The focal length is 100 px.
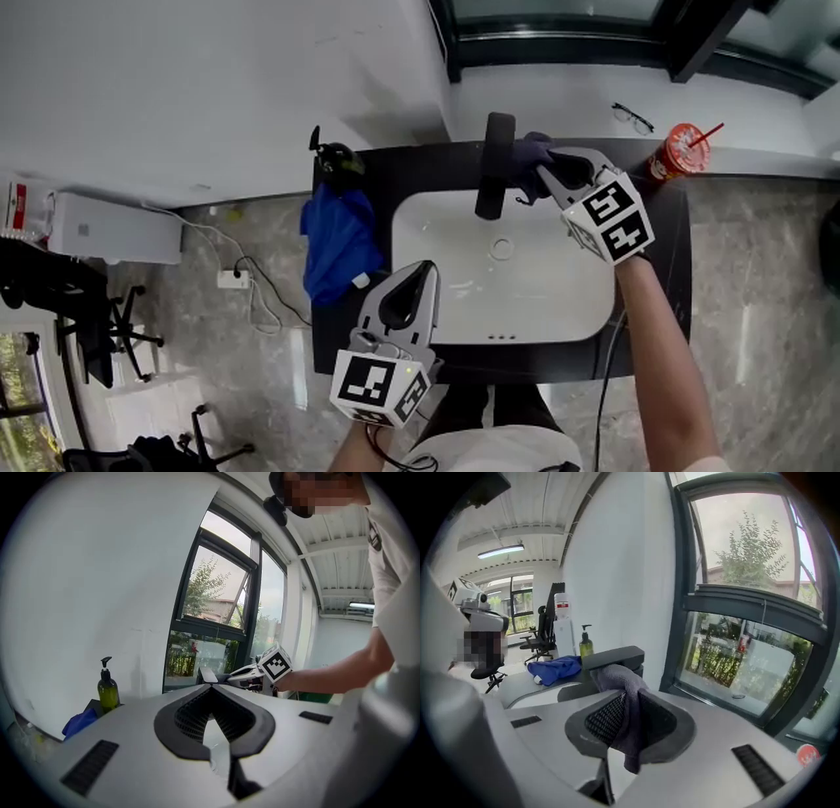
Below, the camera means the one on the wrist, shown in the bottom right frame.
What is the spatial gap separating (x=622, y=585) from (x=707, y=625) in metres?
0.506

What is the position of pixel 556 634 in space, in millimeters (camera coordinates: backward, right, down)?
(-1451, -1302, -119)

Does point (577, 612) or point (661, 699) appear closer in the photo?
point (661, 699)

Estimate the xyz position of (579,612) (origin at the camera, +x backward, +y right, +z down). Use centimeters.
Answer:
(-98.8, -57.4, -31.3)

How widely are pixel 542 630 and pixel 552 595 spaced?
884 millimetres

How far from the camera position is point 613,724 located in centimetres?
8.2

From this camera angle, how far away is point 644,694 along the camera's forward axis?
0.298 ft

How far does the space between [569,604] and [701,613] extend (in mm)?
1863

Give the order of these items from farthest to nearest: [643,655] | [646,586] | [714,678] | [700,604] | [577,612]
[577,612], [714,678], [700,604], [646,586], [643,655]

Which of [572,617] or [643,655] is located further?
[572,617]

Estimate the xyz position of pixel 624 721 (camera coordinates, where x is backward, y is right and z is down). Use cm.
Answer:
(-9.5, -0.8, 9.2)

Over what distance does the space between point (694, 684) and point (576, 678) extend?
0.739m

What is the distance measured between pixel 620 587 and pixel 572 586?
4.151ft

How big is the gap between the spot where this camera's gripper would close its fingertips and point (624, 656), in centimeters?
5.1

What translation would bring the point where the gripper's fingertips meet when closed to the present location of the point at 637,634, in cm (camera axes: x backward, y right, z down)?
(-25.9, 2.9, -7.9)

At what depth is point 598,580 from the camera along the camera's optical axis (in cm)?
54.4

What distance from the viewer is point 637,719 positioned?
0.096m

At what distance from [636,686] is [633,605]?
0.314 meters

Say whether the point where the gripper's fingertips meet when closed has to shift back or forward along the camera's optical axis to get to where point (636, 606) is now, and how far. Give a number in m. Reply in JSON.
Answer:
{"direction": "forward", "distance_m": 0.240}

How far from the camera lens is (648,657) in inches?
17.12

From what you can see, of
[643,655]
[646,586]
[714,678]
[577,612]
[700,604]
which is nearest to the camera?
[643,655]

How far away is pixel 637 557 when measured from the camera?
0.295 metres

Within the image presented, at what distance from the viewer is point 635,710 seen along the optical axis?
9.8 cm

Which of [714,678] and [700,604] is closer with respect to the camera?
[700,604]

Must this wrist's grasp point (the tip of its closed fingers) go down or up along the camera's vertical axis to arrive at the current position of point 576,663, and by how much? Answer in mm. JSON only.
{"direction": "down", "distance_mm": 45}

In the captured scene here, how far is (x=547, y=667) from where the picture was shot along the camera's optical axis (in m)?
0.320

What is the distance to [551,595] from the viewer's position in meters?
1.833
